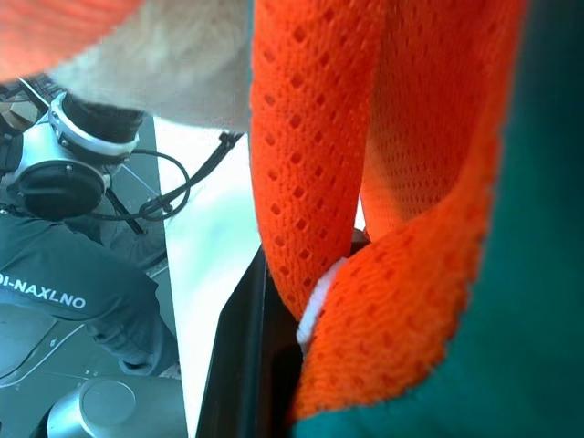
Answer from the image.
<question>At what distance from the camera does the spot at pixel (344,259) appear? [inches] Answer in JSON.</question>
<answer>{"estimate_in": 2.4}</answer>
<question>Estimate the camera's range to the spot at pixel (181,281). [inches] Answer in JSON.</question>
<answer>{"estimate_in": 12.8}</answer>
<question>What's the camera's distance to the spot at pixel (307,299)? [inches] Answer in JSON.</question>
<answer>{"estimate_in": 2.4}</answer>
